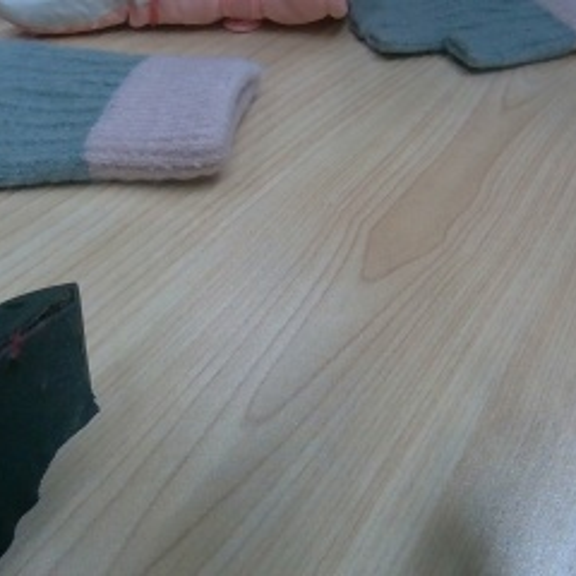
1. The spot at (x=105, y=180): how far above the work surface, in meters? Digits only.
0.000
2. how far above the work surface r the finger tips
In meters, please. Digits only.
0.030
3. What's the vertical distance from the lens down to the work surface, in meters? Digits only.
0.119
